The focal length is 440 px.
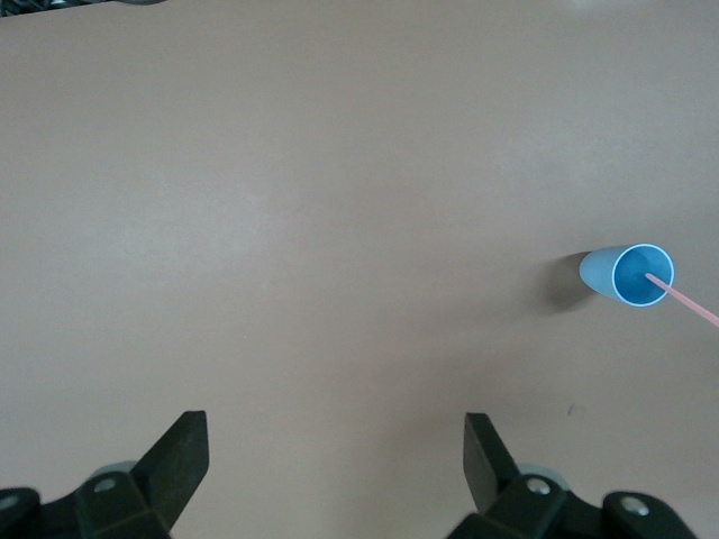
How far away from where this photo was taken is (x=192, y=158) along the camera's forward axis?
609 mm

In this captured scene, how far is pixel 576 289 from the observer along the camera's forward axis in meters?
0.638

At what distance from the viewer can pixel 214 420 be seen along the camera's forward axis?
0.645 m

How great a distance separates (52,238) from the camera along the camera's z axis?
0.615 m

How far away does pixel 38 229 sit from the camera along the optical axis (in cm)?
61.3

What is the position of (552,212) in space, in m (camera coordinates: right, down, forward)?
(0.273, -0.089, 0.627)

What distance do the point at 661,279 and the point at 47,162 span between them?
33.11 inches

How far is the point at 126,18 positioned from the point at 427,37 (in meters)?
0.413

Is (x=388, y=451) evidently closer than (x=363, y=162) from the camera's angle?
No

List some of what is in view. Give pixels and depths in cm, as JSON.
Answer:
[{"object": "blue cup", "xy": [628, 273], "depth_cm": 61.0}]

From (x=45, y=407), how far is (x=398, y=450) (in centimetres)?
52.8

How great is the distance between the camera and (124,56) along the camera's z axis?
0.594 m

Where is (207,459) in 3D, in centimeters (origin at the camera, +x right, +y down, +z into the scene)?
(-5.4, 6.5, 15.1)

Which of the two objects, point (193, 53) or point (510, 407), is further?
point (510, 407)

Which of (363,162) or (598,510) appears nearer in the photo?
(598,510)

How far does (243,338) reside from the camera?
2.082 feet

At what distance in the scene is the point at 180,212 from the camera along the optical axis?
24.22 inches

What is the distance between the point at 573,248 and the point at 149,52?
0.659 m
